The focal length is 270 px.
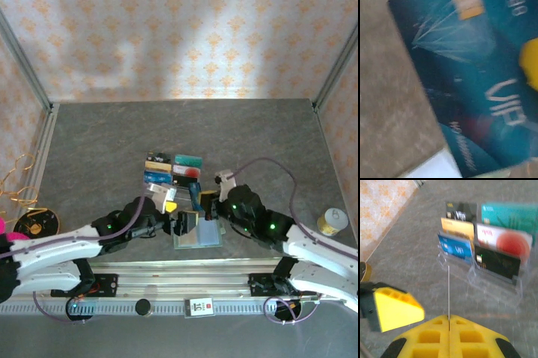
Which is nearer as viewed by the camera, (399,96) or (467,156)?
(467,156)

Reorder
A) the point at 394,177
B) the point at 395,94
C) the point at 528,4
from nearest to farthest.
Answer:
the point at 528,4, the point at 394,177, the point at 395,94

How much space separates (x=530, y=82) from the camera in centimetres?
10.5

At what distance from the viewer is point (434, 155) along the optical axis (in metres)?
0.266

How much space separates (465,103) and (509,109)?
1.9 centimetres

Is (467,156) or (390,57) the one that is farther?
(390,57)

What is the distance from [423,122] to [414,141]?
0.024m

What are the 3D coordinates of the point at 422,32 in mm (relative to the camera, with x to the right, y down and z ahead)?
(-10, -21, 103)

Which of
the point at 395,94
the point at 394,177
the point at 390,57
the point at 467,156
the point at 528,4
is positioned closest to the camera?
the point at 528,4

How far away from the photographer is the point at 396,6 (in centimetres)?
10.1

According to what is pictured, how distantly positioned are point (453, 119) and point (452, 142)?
11mm

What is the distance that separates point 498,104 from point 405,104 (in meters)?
0.186

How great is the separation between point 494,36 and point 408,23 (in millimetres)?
32

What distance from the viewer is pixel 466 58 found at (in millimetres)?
105

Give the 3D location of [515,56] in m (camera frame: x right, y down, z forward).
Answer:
(0.026, -0.013, 0.103)

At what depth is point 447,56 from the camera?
10.5 centimetres

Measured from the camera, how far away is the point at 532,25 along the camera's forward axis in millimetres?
99

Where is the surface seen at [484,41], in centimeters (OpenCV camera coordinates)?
(1.4, -1.8, 10.2)

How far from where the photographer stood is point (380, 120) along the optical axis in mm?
260

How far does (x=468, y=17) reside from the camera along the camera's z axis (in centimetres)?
10.0

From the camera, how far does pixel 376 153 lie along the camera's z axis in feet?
0.789

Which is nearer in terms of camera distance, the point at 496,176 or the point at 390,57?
the point at 496,176

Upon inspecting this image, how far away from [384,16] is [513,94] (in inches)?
10.56
